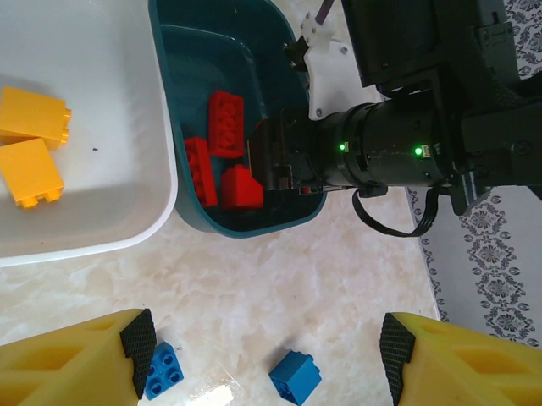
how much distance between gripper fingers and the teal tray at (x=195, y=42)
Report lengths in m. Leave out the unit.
0.351

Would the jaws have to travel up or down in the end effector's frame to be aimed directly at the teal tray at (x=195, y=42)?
up

